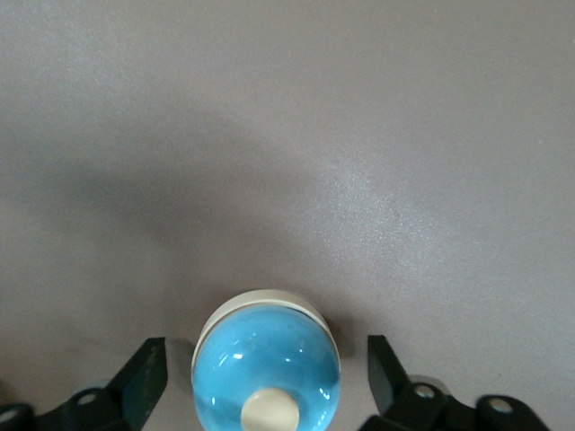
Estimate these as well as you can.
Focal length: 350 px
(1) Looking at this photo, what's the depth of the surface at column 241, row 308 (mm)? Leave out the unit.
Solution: 145
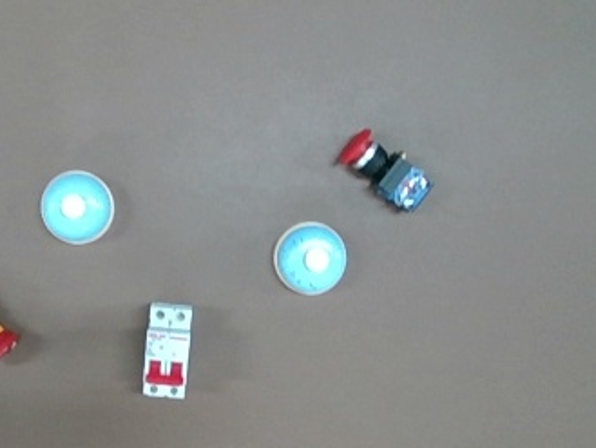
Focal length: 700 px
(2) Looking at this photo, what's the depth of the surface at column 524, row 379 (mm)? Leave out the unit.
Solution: 672
